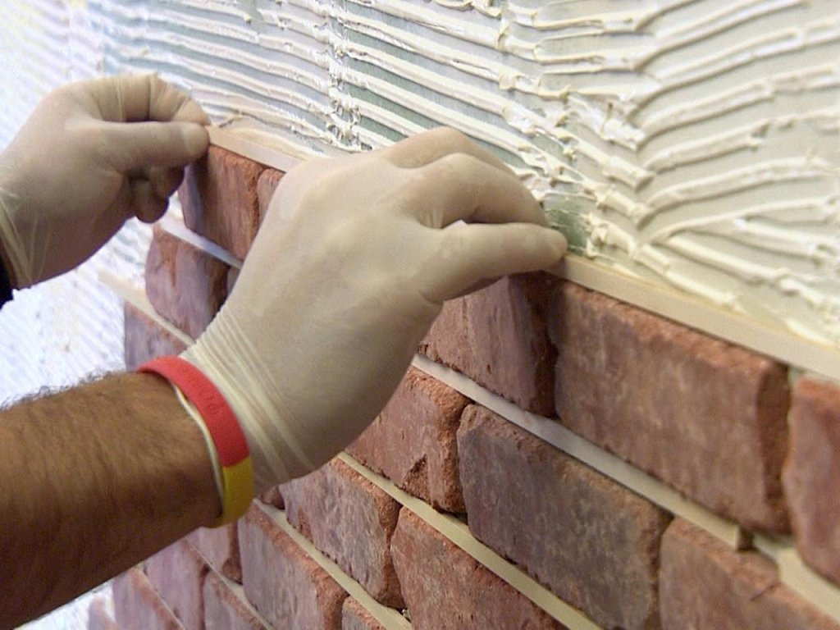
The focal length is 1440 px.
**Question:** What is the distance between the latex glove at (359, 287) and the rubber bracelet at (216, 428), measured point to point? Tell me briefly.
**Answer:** Going straight from the latex glove at (359, 287) to the rubber bracelet at (216, 428) covers 9 cm.

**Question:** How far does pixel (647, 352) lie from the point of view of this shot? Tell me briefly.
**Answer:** The distance between the lens and pixel (647, 352) is 56 cm.

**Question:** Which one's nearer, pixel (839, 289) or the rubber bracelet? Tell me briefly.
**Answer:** Of pixel (839, 289) and the rubber bracelet, the lower depth value goes to pixel (839, 289).

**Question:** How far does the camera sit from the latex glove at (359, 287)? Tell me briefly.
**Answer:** Measured from the camera, the latex glove at (359, 287) is 61 cm away.

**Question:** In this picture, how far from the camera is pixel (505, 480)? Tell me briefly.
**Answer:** From the lens, pixel (505, 480) is about 65 cm away.

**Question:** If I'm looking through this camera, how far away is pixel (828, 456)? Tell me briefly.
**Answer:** Seen from the camera, pixel (828, 456) lies at a depth of 51 cm.

